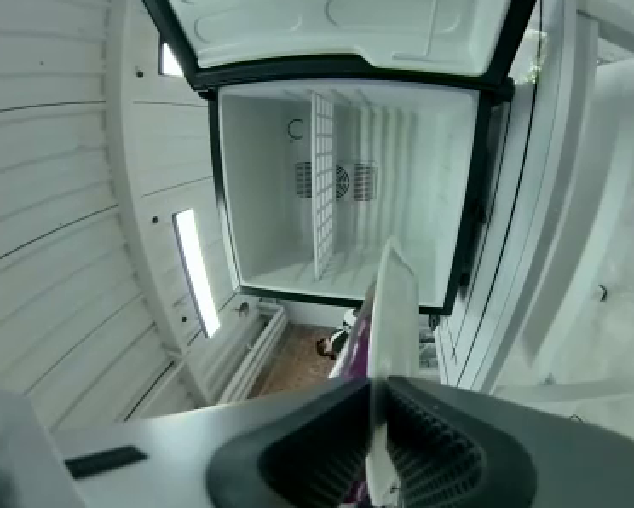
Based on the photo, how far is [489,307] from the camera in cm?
33.6

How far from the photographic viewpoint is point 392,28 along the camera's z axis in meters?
0.229

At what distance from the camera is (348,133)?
571mm

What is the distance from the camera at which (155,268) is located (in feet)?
6.790

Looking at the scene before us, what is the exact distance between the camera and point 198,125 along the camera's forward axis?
2.492 meters

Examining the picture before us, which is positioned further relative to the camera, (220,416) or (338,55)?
(338,55)

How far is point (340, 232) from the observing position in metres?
0.678

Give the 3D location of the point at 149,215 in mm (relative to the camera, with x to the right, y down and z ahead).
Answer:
(-1444, -320, 2117)

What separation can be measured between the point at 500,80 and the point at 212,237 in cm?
314.2

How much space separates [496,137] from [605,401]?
25.76 inches

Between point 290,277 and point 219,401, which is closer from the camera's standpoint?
point 290,277

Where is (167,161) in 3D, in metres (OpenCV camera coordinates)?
(-1.377, -0.821, 2.228)

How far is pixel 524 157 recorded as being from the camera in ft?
0.817

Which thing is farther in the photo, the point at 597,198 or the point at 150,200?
the point at 150,200

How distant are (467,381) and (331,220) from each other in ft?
1.487

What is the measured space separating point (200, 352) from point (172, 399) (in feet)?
1.925

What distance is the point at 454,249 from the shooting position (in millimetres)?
398
